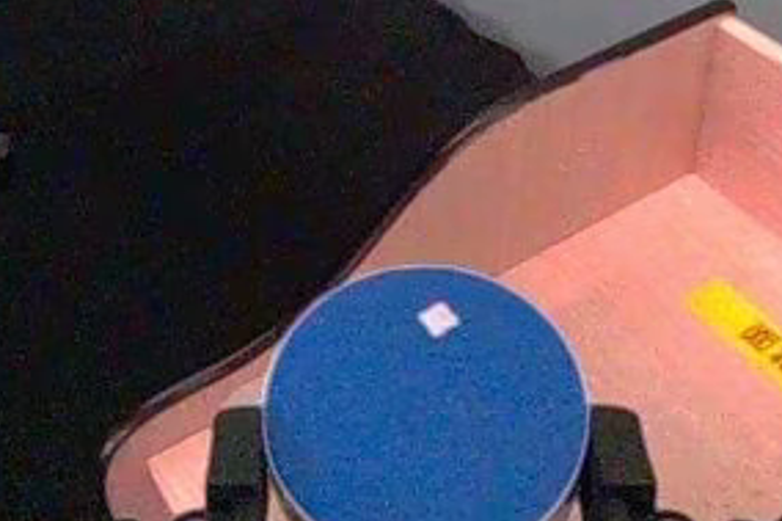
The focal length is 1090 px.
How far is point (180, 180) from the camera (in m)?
0.45
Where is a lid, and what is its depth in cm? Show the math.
Location: (428, 417)
Opposite edges: (262, 417), (590, 417)
Size in pixels = 590 - 262 = 328 px
Actual size ≈ 4.6 cm
Depth = focal length × actual size / size in pixels = 1090 × 4.6 / 328 = 15.3 cm
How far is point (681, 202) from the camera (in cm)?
30.6
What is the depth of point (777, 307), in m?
0.28
